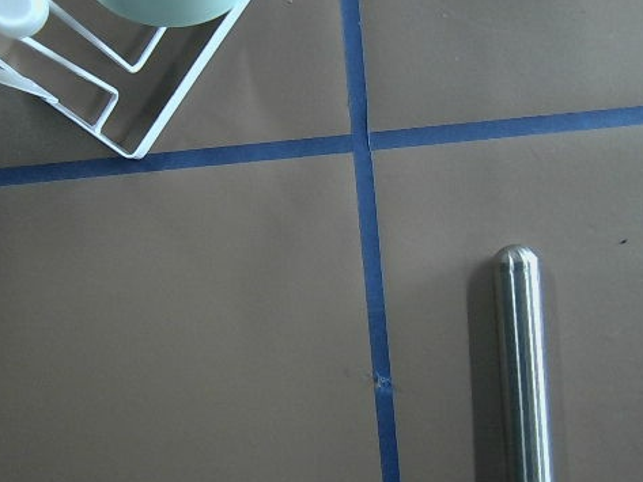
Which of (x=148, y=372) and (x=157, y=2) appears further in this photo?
(x=148, y=372)

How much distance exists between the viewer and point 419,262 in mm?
350

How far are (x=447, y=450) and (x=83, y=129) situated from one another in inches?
10.67

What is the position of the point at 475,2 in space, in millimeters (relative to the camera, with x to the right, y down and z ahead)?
(82, -129, 340)

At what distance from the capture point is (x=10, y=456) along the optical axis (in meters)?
0.36

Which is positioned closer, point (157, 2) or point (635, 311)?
point (157, 2)

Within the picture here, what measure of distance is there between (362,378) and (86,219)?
7.02 inches

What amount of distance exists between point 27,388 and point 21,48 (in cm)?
19.2

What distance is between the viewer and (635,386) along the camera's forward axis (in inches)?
13.82

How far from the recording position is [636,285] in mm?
348

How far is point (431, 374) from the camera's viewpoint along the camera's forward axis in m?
0.35

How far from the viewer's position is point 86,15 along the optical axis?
1.132 ft

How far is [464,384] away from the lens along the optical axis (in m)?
0.35

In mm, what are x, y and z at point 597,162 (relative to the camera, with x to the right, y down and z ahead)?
(149, -43, 344)

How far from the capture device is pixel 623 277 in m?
0.35

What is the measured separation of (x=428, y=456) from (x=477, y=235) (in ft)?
0.42

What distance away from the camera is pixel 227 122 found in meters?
0.35

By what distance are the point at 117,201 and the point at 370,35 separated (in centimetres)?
16.6

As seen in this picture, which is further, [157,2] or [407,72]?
[407,72]

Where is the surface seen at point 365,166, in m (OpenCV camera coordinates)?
(0.024, -0.041, 0.347)

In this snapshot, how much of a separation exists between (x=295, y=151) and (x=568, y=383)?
198mm
